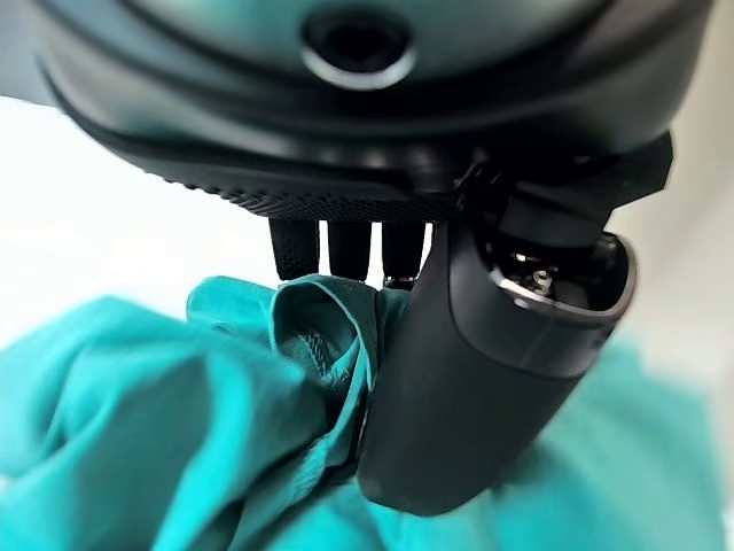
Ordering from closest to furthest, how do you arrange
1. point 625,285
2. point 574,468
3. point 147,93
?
point 625,285 → point 147,93 → point 574,468

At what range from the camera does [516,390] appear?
67mm

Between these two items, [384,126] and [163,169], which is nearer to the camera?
[384,126]

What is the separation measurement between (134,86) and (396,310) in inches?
3.78

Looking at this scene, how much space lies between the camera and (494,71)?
77 mm

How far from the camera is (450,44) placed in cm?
7.5

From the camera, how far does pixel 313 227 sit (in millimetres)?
157

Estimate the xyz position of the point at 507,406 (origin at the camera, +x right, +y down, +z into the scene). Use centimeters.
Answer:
(2.5, 2.4, 7.1)

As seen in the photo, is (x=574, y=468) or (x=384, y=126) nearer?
(x=384, y=126)

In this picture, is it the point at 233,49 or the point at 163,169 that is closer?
the point at 233,49

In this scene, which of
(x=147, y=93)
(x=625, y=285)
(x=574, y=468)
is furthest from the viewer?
(x=574, y=468)

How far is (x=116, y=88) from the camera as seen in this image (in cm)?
8.1

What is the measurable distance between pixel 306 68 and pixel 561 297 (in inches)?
2.94

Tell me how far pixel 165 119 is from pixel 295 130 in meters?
0.04

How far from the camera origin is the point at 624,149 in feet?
0.18

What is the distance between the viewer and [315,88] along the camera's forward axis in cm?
8.5

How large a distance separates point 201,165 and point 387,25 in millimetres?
67

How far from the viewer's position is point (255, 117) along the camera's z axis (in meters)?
0.09

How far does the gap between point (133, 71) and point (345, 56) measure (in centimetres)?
4.7

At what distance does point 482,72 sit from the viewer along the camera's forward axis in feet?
0.25

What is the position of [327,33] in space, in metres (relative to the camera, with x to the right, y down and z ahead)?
(-0.012, -0.055, 0.076)

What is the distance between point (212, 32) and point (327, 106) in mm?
27

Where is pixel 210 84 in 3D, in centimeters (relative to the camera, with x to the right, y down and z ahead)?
(-4.2, -4.9, 8.4)
